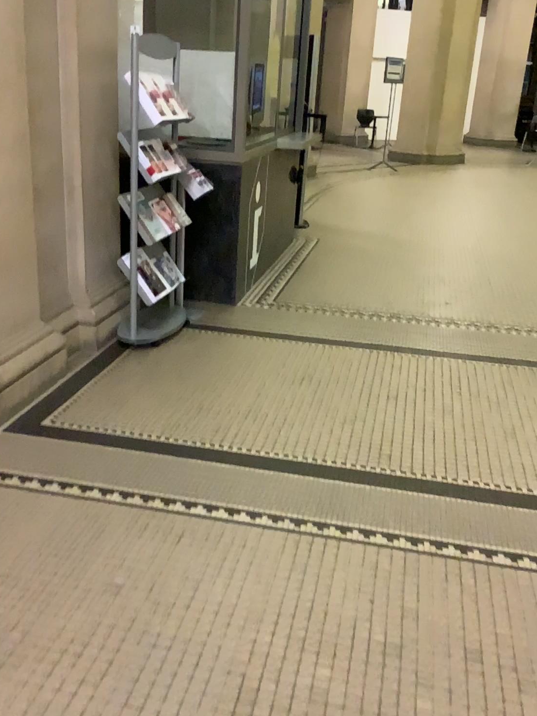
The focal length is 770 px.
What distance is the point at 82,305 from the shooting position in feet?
13.9

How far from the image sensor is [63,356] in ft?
13.1

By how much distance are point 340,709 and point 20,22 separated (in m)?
2.92

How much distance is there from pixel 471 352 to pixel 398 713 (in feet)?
9.76

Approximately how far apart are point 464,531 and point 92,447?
1.49 meters

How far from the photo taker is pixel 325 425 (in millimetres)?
3471

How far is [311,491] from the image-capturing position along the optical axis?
2.92 metres

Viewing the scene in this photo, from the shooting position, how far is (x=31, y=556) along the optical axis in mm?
2399

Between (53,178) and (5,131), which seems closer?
(5,131)

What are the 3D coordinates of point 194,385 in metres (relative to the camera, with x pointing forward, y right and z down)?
(3.84, -0.37, 0.14)

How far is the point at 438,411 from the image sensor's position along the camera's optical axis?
12.2 ft

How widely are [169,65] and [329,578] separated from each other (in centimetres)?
330

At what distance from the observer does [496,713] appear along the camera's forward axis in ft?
6.25

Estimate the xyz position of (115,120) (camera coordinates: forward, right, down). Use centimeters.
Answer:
(429, -85, -131)

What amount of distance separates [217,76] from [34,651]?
3984 mm

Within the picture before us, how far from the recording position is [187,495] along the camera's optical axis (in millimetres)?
2839

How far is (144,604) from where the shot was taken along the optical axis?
2222 mm

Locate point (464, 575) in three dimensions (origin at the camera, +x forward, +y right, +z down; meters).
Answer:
(2.44, 0.62, 0.69)

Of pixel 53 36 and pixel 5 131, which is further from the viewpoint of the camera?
pixel 53 36

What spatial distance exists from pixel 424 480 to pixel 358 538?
528mm
